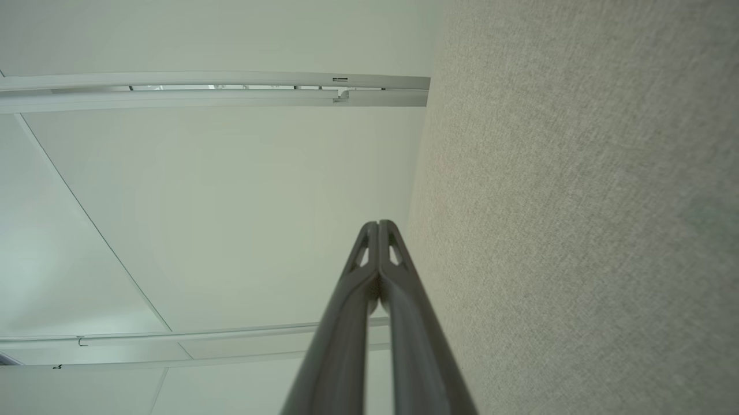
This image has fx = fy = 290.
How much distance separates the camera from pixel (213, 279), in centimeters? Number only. 103.6
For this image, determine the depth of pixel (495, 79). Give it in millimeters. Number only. 226
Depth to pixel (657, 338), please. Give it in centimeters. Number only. 11.7
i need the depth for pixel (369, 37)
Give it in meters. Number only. 0.629
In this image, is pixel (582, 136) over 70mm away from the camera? yes
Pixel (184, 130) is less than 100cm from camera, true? yes
